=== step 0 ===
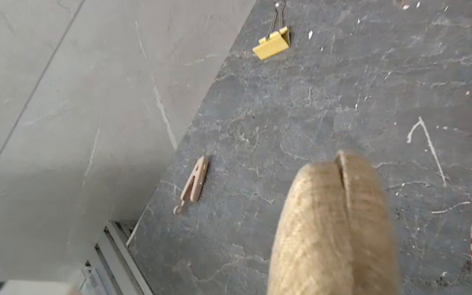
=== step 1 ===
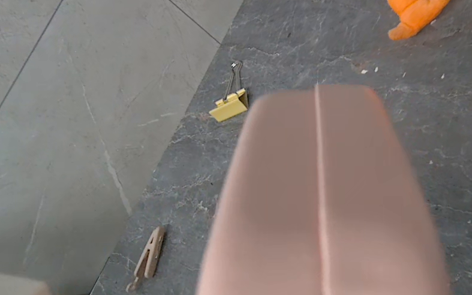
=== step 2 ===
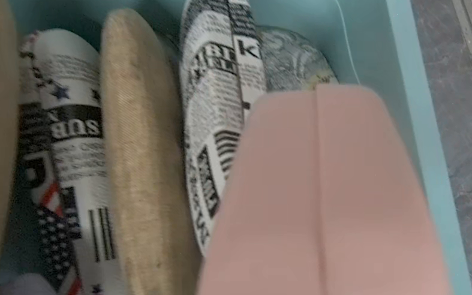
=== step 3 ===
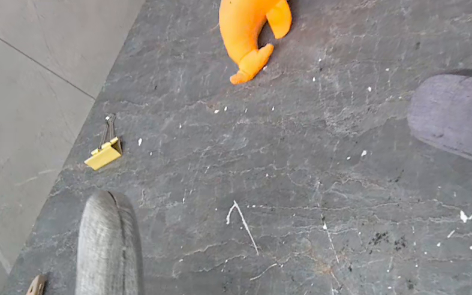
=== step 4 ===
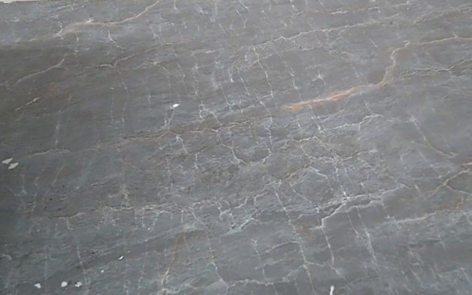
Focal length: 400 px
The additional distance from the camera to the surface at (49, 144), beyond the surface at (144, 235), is 7.0 cm.
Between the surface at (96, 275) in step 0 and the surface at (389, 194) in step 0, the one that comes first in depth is the surface at (389, 194) in step 0.
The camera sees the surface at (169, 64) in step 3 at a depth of 63.8 cm.
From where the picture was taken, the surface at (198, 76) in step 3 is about 58.5 cm away.
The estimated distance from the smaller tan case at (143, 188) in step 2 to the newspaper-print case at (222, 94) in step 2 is 5.3 cm.
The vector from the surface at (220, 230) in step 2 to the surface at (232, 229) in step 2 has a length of 0.2 cm.
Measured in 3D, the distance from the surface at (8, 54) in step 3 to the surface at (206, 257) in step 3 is 44.9 cm.
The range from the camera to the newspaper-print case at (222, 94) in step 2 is 16.9 cm.
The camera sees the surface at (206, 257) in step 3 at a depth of 45.1 cm.
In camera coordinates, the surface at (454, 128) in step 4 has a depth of 23.9 cm.
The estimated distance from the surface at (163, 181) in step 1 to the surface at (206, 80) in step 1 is 14.7 cm.
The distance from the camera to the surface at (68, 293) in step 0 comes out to 13.5 cm.
